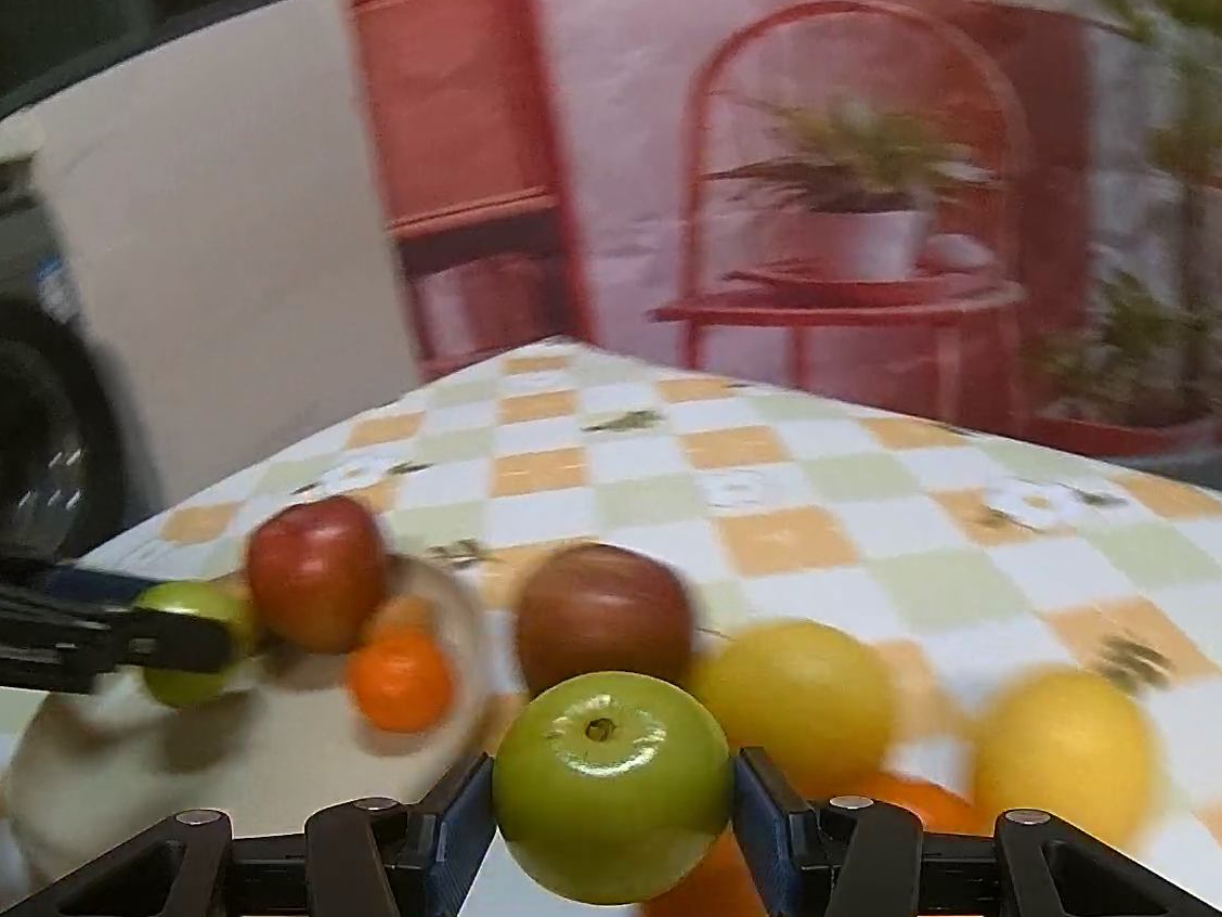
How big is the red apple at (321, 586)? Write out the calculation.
Physical span ≈ 6.0 cm
Edge pixels: (303, 502), (336, 653)
Span in pixels = √((336 - 303)² + (653 - 502)²) = 155 px
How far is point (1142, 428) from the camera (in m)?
0.94
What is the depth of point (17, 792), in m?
0.22
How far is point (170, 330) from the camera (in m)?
1.12
